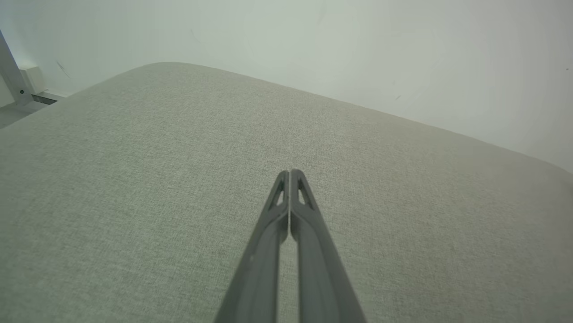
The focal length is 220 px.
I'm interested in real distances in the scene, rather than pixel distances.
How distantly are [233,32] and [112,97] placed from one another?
39.2 centimetres

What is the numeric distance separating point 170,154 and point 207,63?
0.504 metres

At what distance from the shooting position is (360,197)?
23.4 cm

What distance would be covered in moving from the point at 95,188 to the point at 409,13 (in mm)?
677

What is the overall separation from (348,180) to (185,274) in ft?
0.601

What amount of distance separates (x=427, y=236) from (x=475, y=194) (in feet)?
0.416

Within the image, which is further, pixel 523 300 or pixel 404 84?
pixel 404 84

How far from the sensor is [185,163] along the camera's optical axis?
0.222 meters

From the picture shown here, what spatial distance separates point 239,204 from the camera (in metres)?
0.200

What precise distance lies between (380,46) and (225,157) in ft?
1.745

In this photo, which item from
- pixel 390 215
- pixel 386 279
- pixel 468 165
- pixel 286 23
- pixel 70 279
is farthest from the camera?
pixel 286 23

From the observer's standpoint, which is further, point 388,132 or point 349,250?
point 388,132

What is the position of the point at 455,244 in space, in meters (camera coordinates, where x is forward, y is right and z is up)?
(0.216, 0.170, -0.076)

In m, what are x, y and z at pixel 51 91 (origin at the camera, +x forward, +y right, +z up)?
(0.727, -0.849, 0.283)

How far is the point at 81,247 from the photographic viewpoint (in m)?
0.151

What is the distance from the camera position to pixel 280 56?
23.23 inches

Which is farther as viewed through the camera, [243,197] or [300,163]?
[300,163]

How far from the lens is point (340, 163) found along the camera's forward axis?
10.55 inches

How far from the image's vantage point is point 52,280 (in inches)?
5.27

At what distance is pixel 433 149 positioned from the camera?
35.1 cm

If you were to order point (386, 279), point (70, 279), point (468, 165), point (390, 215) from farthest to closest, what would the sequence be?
1. point (468, 165)
2. point (390, 215)
3. point (386, 279)
4. point (70, 279)

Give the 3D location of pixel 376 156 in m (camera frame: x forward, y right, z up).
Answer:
(0.293, 0.119, 0.019)

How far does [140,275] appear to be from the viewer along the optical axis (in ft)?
0.488
